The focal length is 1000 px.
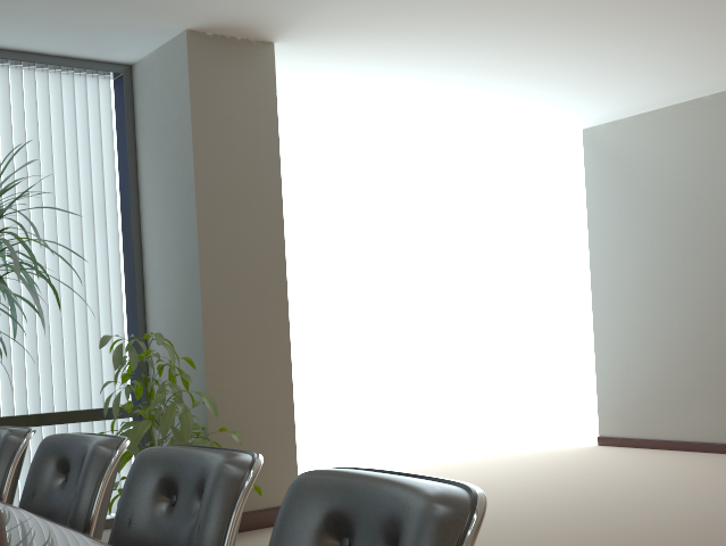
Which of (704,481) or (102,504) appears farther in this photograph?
(704,481)

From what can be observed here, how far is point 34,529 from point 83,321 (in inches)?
181

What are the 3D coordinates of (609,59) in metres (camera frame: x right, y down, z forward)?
(1.77, -1.53, 7.25)

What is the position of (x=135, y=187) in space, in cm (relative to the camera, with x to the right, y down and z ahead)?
(-151, -56, 679)

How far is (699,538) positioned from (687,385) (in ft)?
12.4

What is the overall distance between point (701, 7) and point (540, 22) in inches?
38.5

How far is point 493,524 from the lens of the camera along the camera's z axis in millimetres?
5777

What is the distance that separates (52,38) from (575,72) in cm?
370

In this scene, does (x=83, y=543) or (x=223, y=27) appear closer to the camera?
(x=83, y=543)

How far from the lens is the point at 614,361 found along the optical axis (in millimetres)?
9324

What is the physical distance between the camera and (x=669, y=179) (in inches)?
347

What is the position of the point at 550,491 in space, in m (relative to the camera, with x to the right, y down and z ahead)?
(1.31, 1.53, 6.86)

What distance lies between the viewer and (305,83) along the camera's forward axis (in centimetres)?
753

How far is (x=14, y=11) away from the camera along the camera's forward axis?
5734 mm

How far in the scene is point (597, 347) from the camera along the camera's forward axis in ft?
31.2

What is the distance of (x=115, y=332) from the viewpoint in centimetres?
673

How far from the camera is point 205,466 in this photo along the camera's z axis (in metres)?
2.48

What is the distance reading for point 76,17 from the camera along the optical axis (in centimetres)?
587

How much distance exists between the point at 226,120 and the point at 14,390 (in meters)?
2.16

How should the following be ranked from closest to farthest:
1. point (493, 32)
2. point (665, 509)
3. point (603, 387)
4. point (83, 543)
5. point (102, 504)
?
1. point (83, 543)
2. point (102, 504)
3. point (665, 509)
4. point (493, 32)
5. point (603, 387)

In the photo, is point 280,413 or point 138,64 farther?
point 138,64

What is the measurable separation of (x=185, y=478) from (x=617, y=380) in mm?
7309

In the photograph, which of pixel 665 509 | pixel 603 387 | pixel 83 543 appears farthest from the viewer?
pixel 603 387
